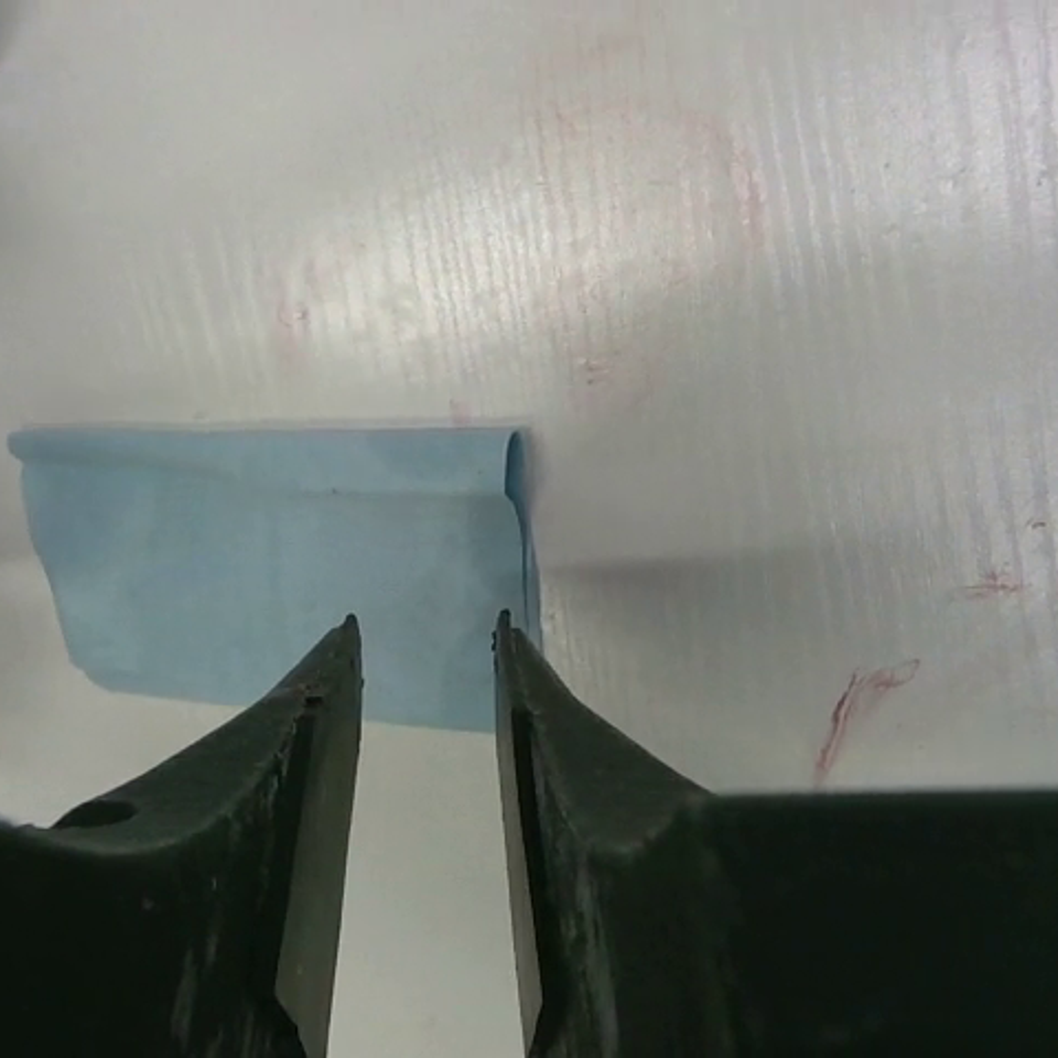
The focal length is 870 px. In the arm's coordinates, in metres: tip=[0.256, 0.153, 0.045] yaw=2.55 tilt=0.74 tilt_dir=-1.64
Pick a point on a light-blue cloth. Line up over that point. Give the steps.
Light-blue cloth: pixel (199, 552)
Going straight down, the gripper lands at: (498, 592)
Offset right in the picture ≈ -0.077 m
Offset up in the picture ≈ 0.001 m
Picture right, in the arm's axes = (cos(yaw), sin(yaw)) = (cos(2.55), sin(2.55)) = (-0.830, 0.558)
Picture up, in the arm's axes = (-sin(yaw), cos(yaw)) = (-0.558, -0.830)
Move = offset right * picture right + offset up * picture up = -0.077 * (-0.830, 0.558) + 0.001 * (-0.558, -0.830) = (0.063, -0.044) m
Target = tip + move = (0.256, 0.153) + (0.063, -0.044) = (0.319, 0.109) m
Distance to move = sqrt(0.063^2 + (-0.044)^2) = 0.077 m
Already lined up (within 0.02 m)? 0.077 >= 0.02, so no
